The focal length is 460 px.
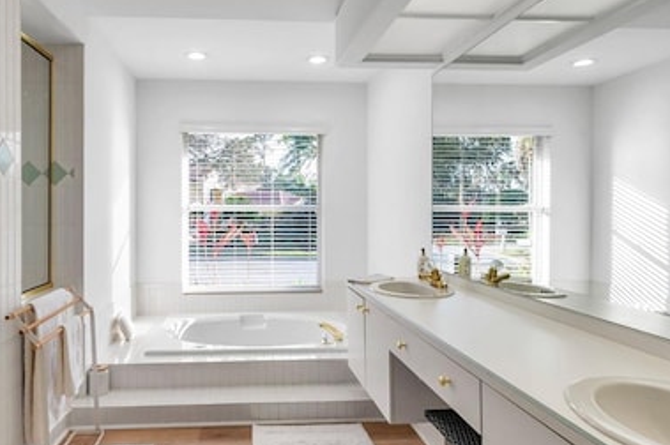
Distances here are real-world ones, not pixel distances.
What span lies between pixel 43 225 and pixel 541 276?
97.0 inches

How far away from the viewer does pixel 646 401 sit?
1157 millimetres

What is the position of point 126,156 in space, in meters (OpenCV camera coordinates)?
(-1.66, -0.52, 3.42)

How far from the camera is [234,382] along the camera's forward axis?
9.44 ft

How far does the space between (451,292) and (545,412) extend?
54.6 inches

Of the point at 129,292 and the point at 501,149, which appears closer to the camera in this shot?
the point at 501,149

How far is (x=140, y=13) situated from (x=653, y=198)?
249cm

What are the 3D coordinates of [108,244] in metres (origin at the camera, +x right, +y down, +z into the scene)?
(-1.57, 0.15, 2.98)

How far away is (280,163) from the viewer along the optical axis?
4126mm

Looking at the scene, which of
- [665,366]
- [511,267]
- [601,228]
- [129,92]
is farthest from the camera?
[129,92]

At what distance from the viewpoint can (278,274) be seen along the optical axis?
13.7 ft

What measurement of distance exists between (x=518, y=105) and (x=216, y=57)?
6.88 feet

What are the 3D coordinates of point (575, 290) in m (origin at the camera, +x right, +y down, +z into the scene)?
(0.87, 0.25, 1.90)

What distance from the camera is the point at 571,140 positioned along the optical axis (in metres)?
2.04

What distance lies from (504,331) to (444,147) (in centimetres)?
134

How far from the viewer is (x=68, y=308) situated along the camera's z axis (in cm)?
209

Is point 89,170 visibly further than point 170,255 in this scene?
No

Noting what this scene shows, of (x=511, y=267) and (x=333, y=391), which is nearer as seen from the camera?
(x=511, y=267)

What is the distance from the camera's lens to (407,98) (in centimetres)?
321

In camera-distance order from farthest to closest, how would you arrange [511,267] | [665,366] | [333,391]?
[333,391] > [511,267] > [665,366]

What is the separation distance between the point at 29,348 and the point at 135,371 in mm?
986

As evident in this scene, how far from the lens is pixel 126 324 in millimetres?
3142

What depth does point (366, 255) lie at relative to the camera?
4276 millimetres
